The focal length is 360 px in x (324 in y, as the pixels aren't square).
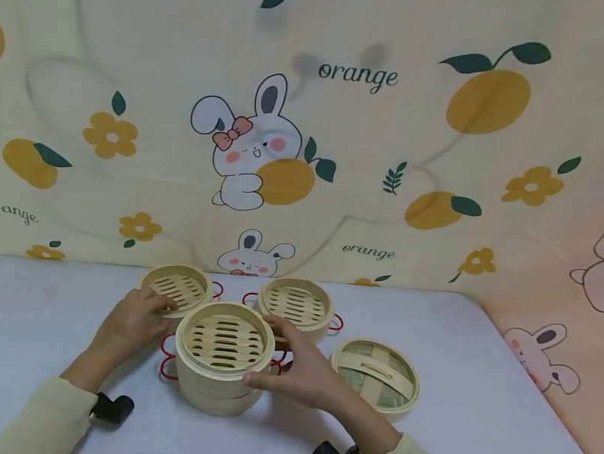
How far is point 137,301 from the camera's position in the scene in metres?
0.478

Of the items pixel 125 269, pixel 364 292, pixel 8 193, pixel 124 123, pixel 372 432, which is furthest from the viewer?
pixel 364 292

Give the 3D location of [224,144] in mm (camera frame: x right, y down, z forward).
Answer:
(-104, -122, 477)

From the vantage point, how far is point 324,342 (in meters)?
0.613

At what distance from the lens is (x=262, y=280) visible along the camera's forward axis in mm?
707

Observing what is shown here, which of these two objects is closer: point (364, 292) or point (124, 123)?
point (124, 123)

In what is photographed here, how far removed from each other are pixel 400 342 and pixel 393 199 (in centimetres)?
26.6

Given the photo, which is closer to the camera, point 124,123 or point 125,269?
point 124,123

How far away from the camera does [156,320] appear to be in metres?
0.509

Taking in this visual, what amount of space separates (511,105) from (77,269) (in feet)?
2.412

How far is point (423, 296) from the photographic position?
77.0cm

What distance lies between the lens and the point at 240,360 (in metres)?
0.458

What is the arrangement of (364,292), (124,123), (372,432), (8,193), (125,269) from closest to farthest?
(372,432) → (124,123) → (8,193) → (125,269) → (364,292)

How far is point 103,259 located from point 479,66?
2.188 feet

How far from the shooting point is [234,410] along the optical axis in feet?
1.542

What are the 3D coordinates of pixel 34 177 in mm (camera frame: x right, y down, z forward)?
(-397, -82, 486)

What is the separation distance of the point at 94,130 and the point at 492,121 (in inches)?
20.17

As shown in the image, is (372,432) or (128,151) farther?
(128,151)

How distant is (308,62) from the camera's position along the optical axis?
1.394 feet

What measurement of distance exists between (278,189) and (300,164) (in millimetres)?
57

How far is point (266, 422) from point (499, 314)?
0.495 meters

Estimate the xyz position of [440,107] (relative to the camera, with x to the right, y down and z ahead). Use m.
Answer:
(0.171, -0.166, 0.495)

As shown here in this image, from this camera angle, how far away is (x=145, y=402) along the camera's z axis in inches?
18.06
